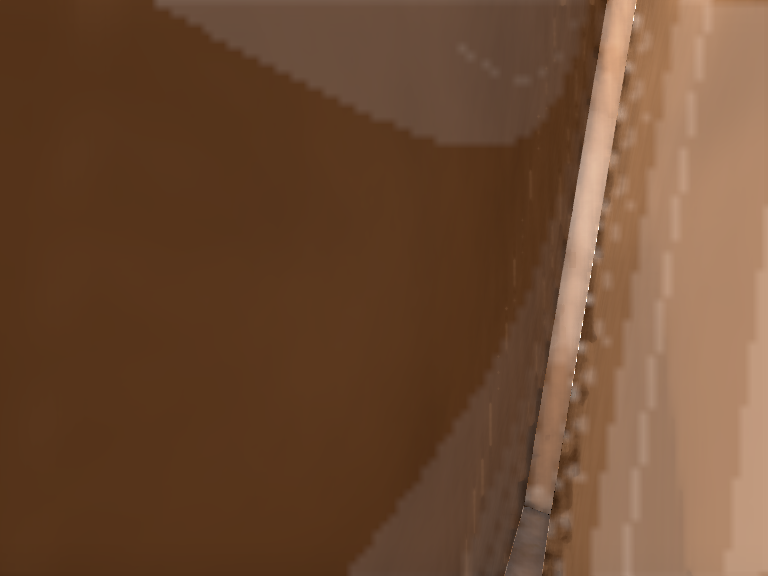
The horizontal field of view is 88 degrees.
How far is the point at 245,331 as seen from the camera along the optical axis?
109 mm

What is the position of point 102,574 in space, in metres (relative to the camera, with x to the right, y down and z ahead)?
(-0.059, 0.060, 0.083)

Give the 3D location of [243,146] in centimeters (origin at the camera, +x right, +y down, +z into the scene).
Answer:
(-3.5, -3.5, 9.9)

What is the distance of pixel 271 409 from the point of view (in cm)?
12.4

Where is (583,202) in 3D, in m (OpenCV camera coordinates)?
(0.770, -0.330, 1.536)

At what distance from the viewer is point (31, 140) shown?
0.063m

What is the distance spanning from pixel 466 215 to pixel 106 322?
24.0 cm

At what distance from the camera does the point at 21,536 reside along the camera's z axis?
0.069 m

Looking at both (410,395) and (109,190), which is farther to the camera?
(410,395)

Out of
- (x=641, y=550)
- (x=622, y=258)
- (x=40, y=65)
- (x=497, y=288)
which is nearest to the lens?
(x=40, y=65)

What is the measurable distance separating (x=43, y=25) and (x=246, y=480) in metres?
0.114

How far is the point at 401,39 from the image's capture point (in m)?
0.162

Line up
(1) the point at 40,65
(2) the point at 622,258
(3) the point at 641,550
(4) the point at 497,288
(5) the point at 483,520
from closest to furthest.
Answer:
(1) the point at 40,65
(3) the point at 641,550
(2) the point at 622,258
(4) the point at 497,288
(5) the point at 483,520

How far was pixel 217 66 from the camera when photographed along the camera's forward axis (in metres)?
0.090

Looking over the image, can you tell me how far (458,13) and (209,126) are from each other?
0.182 metres

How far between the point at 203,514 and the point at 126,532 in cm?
2.2

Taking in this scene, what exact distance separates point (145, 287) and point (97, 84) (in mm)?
38

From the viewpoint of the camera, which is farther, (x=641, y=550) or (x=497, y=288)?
(x=497, y=288)

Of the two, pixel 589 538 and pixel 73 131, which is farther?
pixel 589 538

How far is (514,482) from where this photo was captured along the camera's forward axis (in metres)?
1.007

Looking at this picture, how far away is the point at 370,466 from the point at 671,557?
14.8 centimetres

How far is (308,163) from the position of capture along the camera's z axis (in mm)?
122

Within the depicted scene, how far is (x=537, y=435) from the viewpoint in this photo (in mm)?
1574
